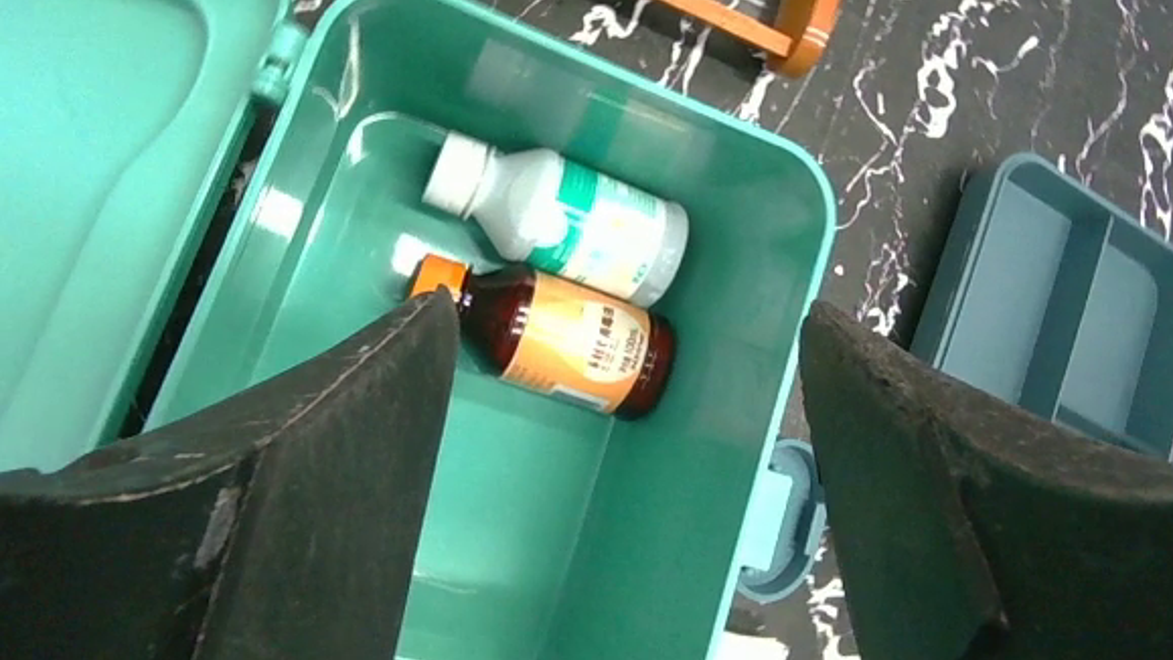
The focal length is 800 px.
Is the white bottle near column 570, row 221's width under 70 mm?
Yep
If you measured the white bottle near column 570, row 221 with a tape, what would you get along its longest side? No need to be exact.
Approx. 98 mm
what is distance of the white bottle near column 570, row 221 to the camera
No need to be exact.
Approx. 294 mm
